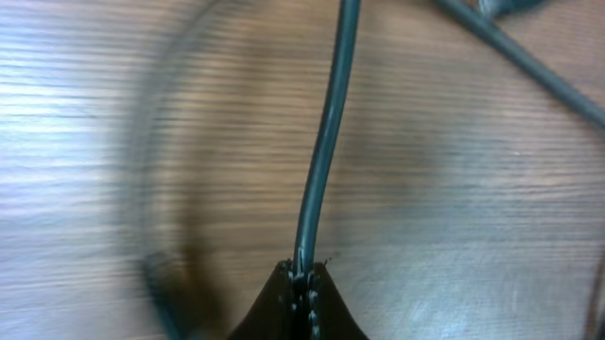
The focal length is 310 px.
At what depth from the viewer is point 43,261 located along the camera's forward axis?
0.097 m

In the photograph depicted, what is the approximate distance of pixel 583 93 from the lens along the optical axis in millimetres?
138

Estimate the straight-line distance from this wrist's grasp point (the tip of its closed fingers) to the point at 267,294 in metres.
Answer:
0.026

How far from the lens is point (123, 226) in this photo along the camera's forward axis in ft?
0.333

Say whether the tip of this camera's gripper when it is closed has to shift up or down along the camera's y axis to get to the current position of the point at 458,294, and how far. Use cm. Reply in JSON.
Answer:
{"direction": "down", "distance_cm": 2.1}

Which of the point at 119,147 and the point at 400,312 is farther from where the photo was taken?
the point at 400,312

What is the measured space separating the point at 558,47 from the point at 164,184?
170mm

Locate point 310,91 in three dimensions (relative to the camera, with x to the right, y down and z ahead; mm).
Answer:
(3, -29, 110)

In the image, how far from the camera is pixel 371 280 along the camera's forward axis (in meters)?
0.124

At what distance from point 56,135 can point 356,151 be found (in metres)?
0.100

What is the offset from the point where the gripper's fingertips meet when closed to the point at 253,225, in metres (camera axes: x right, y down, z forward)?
(-0.017, -0.014, 0.016)

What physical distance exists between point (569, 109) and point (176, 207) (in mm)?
172

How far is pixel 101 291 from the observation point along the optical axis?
10.2 centimetres

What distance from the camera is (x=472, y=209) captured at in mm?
131

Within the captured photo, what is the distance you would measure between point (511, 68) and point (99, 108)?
157mm

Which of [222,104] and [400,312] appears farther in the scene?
[400,312]

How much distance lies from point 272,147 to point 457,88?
7.9 centimetres

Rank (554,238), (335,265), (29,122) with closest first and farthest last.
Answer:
1. (29,122)
2. (335,265)
3. (554,238)

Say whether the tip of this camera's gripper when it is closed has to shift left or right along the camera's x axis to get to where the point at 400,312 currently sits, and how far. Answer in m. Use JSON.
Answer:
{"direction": "right", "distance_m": 0.042}

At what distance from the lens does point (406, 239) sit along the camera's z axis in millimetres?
126

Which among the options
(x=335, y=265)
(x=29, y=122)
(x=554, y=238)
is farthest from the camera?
(x=554, y=238)

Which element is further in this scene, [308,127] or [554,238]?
[554,238]

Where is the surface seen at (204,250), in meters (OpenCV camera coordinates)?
(-0.035, 0.028, 0.108)

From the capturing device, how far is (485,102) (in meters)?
0.127

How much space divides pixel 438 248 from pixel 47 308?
14.4 cm

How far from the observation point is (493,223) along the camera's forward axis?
13.5 centimetres

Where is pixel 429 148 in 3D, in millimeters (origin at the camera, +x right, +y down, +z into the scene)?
(51, -9, 123)
